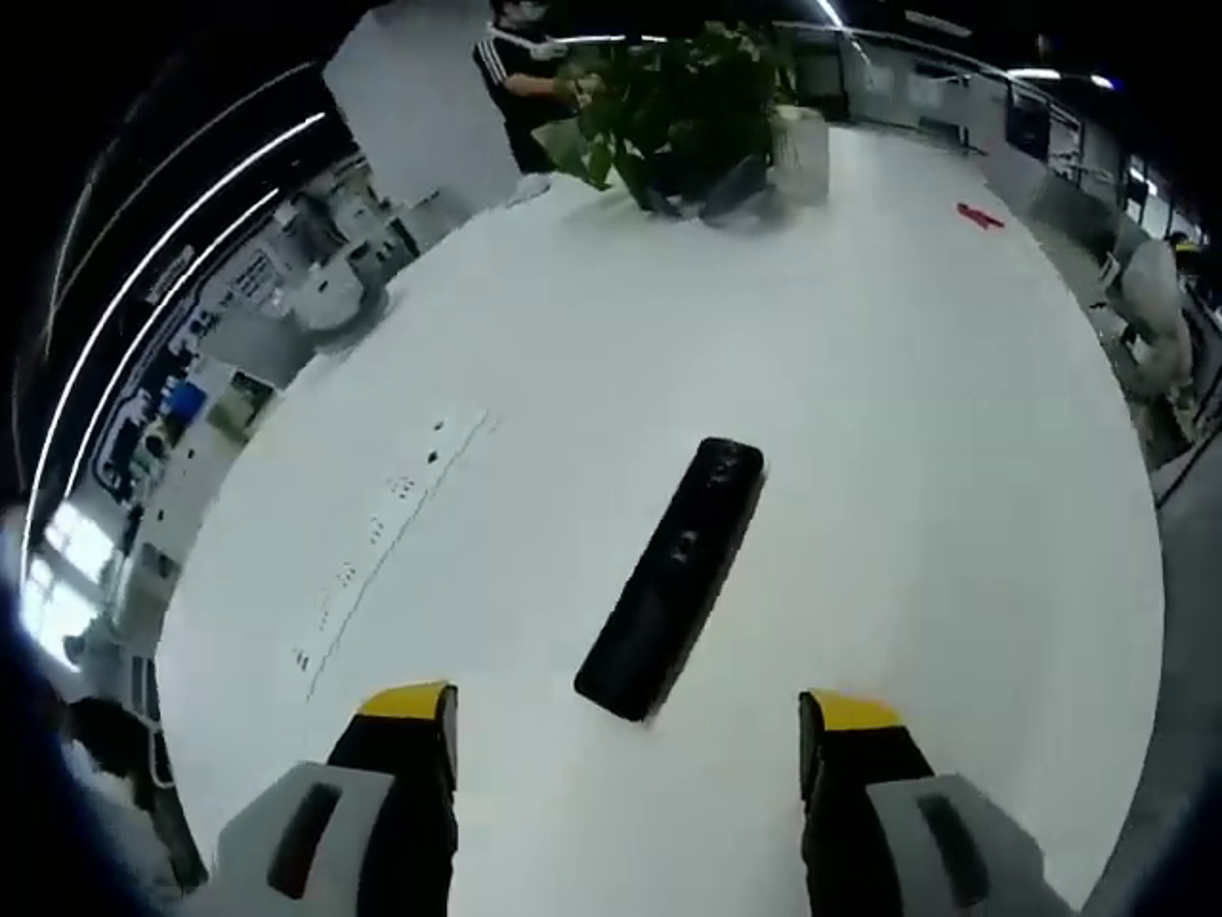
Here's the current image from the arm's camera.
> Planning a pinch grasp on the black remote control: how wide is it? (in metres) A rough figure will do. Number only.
0.04
